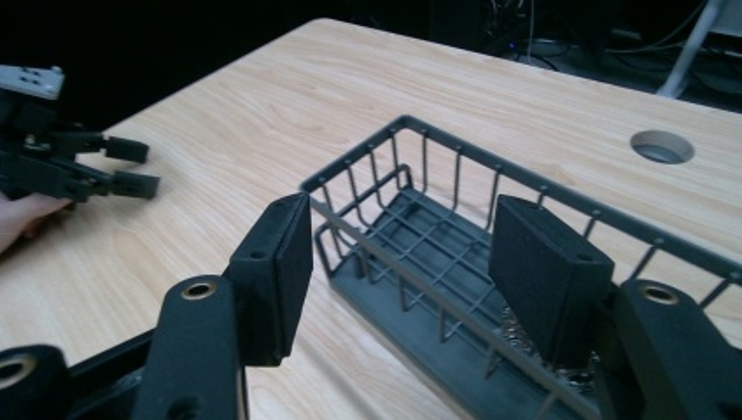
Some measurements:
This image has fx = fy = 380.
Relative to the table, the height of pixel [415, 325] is 1.9 centimetres.
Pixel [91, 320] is 0.0 centimetres above the table.
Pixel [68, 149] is 5.7 centimetres above the table.
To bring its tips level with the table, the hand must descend 15.9 centimetres.
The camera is 24.7 centimetres above the table.
